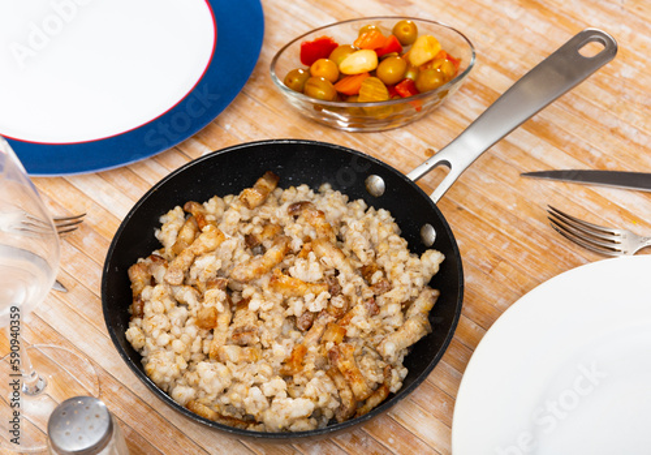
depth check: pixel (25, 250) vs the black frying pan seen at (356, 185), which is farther the black frying pan seen at (356, 185)
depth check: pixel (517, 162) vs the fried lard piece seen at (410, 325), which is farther pixel (517, 162)
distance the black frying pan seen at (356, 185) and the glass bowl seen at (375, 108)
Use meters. 0.055 m
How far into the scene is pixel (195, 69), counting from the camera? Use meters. 0.715 m
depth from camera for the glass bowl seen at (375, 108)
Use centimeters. 67.3 cm
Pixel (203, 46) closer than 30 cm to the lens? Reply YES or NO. NO
